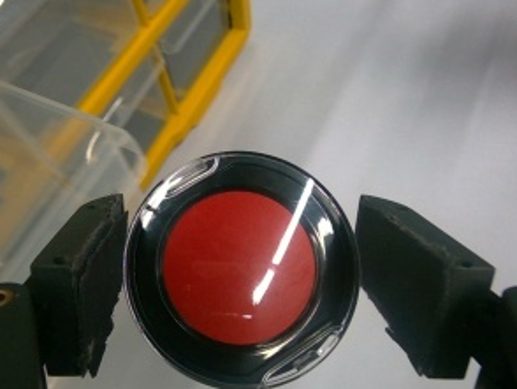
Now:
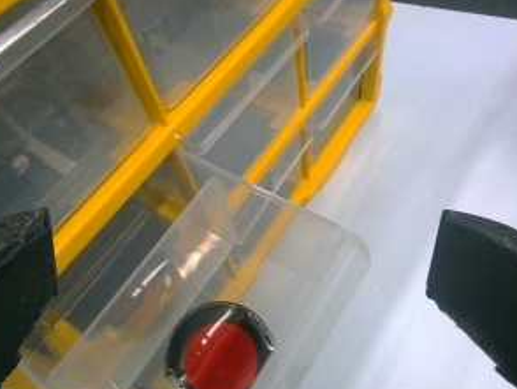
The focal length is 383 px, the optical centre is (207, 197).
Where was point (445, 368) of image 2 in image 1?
hidden
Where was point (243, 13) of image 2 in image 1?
out of view
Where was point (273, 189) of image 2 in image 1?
[120, 120]
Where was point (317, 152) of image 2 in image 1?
[186, 86]
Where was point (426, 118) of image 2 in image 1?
[300, 45]
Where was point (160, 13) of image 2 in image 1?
out of view
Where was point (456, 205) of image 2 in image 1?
[327, 130]
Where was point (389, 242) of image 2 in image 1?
hidden
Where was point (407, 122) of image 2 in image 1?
[281, 50]
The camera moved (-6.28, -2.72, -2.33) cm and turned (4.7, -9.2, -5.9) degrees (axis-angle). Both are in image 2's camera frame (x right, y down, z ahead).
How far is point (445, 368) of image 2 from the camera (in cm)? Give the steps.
In image 1: hidden, so can't triangulate
Depth ~ 28.6 cm
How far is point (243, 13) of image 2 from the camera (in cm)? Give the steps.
In image 1: out of view, so can't triangulate
Depth ~ 20.1 cm
